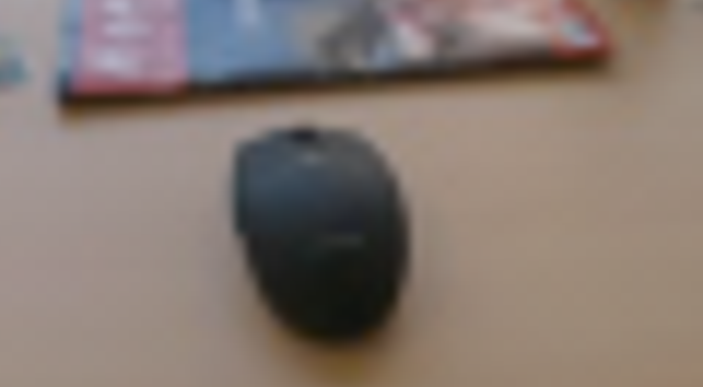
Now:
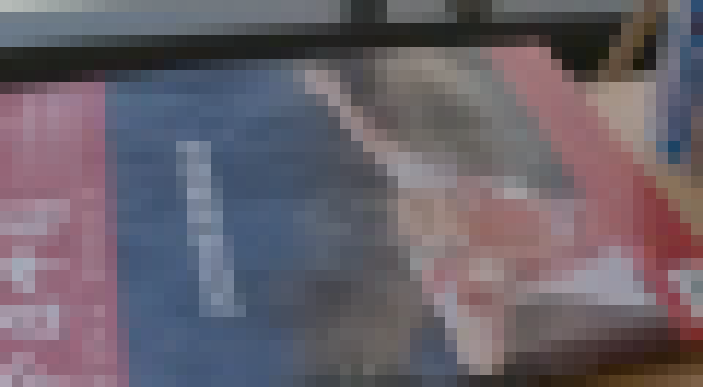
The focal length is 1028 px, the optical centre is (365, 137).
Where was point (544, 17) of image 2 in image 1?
out of view
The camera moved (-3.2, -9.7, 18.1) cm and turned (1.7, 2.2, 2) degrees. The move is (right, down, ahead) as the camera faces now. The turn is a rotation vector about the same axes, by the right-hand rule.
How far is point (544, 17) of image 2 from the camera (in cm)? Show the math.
Same point in image 1: out of view, so can't triangulate
Estimated depth ~ 184.2 cm
